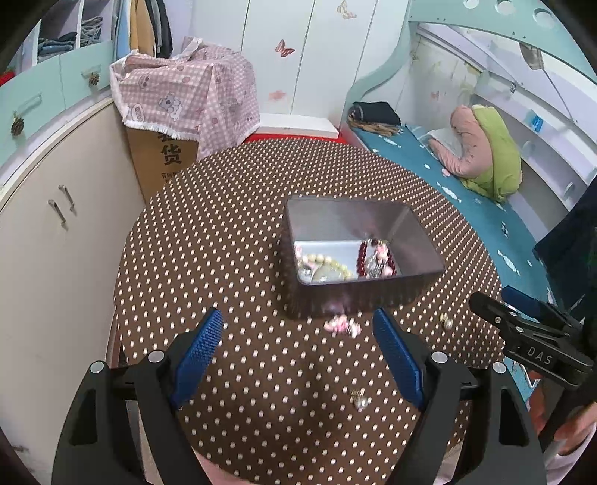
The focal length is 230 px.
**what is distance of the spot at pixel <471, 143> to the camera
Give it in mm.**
1042

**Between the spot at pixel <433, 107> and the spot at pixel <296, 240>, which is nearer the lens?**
spot at pixel <296, 240>

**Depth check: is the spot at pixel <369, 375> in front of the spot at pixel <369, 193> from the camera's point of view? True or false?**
true

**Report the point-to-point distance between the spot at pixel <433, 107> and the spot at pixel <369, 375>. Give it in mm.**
2110

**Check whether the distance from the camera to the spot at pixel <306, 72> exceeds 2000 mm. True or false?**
false

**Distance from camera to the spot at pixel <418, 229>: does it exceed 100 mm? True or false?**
true

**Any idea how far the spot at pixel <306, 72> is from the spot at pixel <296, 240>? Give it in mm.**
1548

